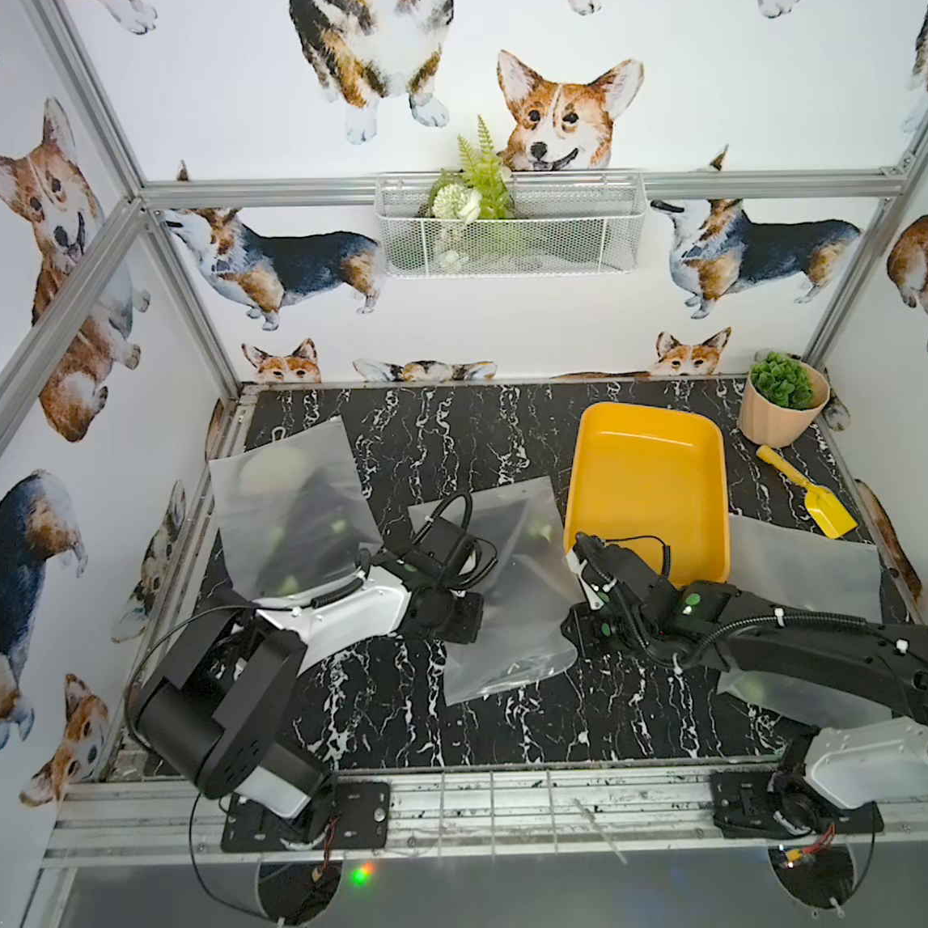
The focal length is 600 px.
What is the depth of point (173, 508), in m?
1.051
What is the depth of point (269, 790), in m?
0.565
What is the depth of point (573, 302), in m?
1.138
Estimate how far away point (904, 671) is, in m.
0.465
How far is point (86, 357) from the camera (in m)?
0.820
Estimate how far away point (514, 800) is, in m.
0.773
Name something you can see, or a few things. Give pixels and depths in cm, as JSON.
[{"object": "aluminium frame post", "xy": [130, 225], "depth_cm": 92.0}]
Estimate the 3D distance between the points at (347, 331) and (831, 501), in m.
0.937
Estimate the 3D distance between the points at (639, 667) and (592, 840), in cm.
22.7
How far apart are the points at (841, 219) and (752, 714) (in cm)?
80.8
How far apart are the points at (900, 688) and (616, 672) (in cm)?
45.5
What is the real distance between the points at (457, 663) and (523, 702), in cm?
10.6
